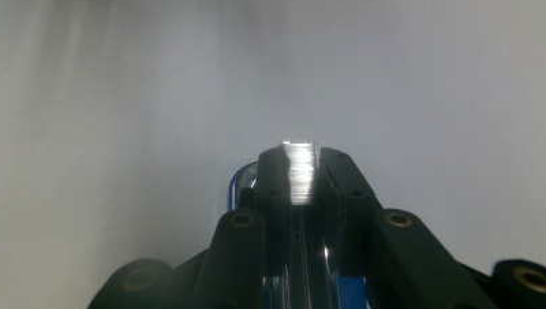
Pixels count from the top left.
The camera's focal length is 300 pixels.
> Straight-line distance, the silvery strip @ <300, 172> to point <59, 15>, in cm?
20.6 cm.
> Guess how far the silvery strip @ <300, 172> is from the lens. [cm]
9.5 cm.
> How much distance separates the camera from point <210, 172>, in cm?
15.2 cm.
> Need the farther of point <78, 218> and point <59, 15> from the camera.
Point <59, 15>.
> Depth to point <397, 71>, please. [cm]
18.8 cm.
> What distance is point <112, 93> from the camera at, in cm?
17.1 cm.
